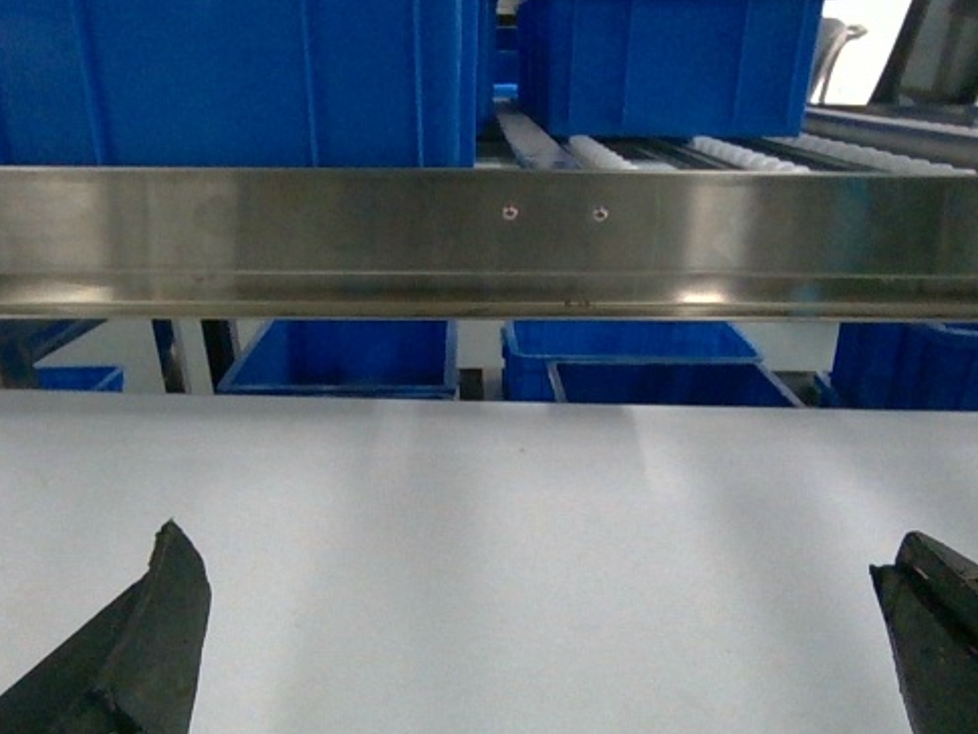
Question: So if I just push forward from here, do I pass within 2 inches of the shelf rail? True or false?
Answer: False

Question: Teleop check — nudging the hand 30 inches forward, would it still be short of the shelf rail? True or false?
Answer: False

